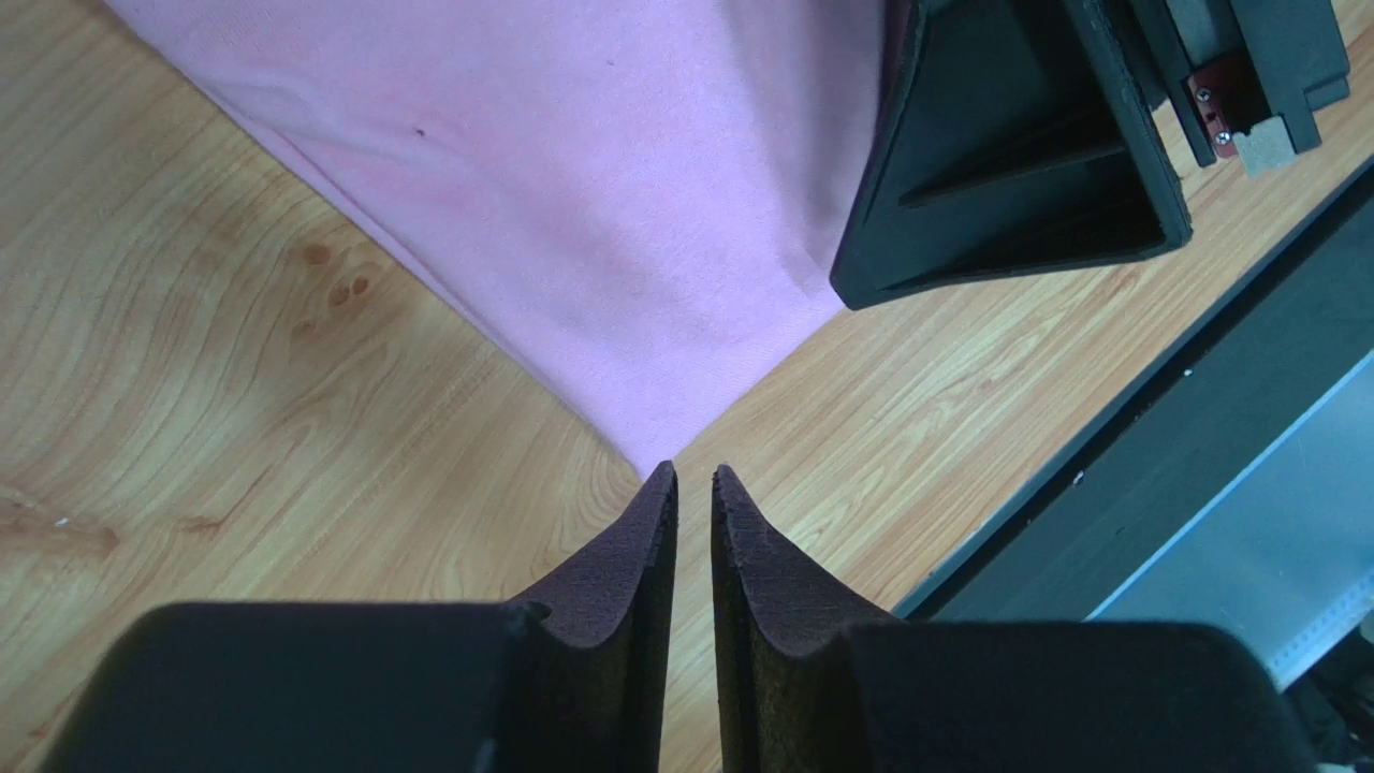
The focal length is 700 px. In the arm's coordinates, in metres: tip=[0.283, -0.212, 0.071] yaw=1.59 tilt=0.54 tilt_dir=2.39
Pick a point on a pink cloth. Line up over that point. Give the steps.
Pink cloth: at (594, 154)
Spot straight below the gripper: (613, 367)
Error right in the picture ≈ -0.002 m
Error up in the picture ≈ 0.058 m
Picture right, in the arm's axes = (cos(yaw), sin(yaw)) = (cos(1.59), sin(1.59)) = (-0.019, 1.000)
Picture up, in the arm's axes = (-sin(yaw), cos(yaw)) = (-1.000, -0.019)
Move = error right × picture right + error up × picture up = -0.002 × (-0.019, 1.000) + 0.058 × (-1.000, -0.019) = (-0.058, -0.003) m
Target = tip + move = (0.283, -0.212) + (-0.058, -0.003) = (0.225, -0.215) m
Length of the move = √((-0.058)² + (-0.003)²) = 0.058 m
Lined up already (within 0.02 m)? 0.058 ≥ 0.02, so no
